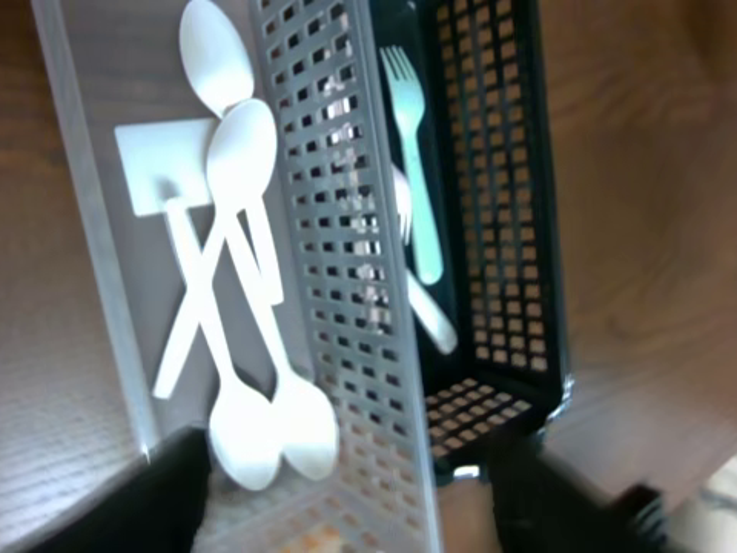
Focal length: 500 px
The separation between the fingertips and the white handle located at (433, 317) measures 0.26 m.
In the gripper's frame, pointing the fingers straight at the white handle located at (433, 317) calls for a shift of 0.06 m to the right and 0.11 m down.
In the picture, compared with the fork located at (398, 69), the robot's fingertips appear lower.
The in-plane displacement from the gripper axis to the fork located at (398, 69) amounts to 0.04 m to the right and 0.05 m up.
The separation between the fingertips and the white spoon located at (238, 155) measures 0.21 m.
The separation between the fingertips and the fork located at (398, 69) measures 0.29 m.
